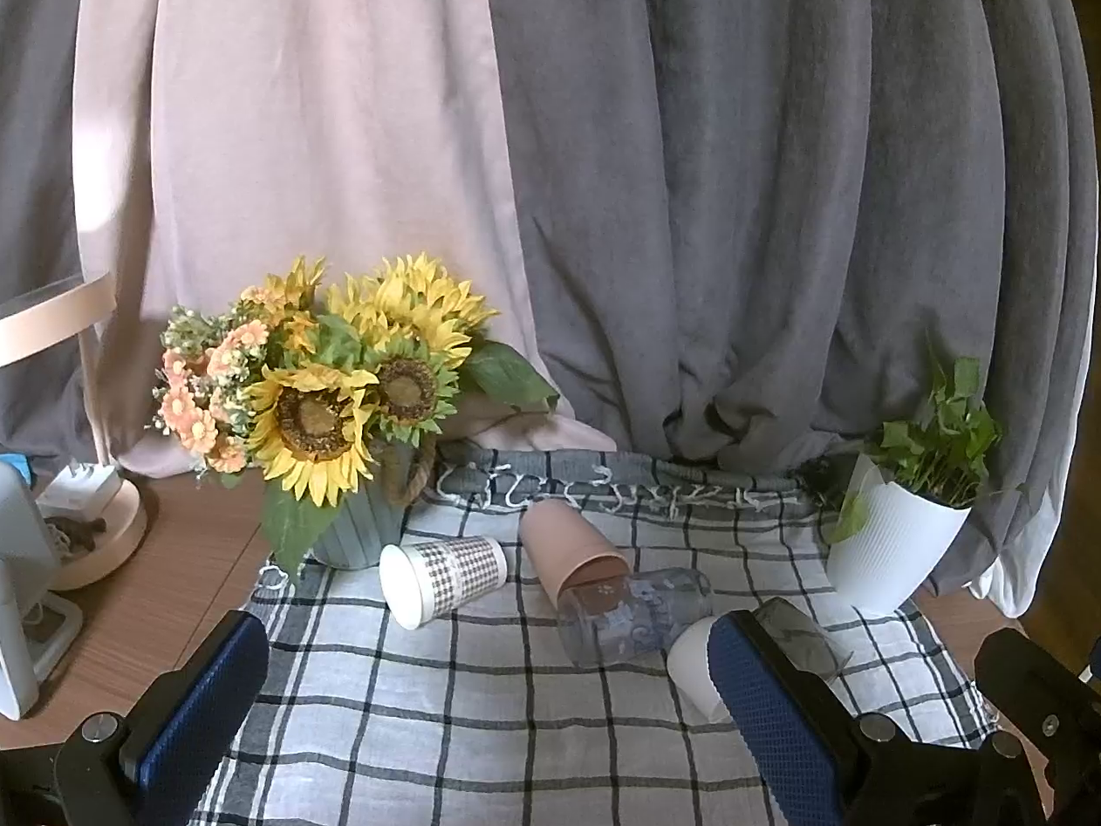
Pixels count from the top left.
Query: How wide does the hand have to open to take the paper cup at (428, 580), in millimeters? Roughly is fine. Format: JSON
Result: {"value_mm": 59}
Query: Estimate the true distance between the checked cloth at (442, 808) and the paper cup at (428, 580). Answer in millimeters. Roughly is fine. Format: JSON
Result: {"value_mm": 177}
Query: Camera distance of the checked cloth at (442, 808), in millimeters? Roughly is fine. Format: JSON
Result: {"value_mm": 302}
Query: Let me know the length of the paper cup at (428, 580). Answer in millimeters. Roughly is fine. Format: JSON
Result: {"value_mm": 107}
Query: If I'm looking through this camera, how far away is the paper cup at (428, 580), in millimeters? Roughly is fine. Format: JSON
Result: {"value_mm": 413}
